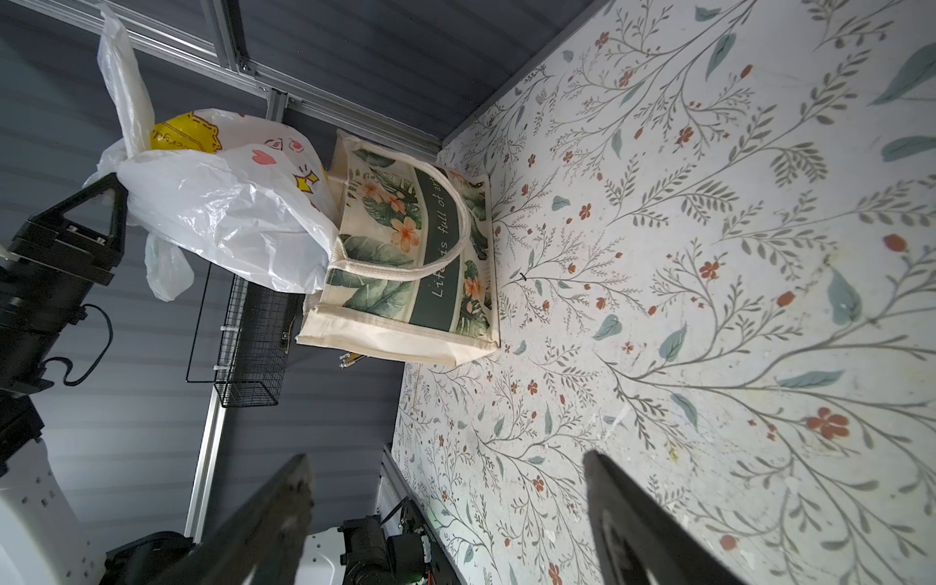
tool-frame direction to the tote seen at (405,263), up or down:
Down
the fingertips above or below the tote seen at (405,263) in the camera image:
Below
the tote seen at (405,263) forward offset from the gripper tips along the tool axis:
30.6 centimetres
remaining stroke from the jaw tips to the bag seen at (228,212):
27.8 centimetres
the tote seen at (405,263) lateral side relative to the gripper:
Left
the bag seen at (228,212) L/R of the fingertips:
Left
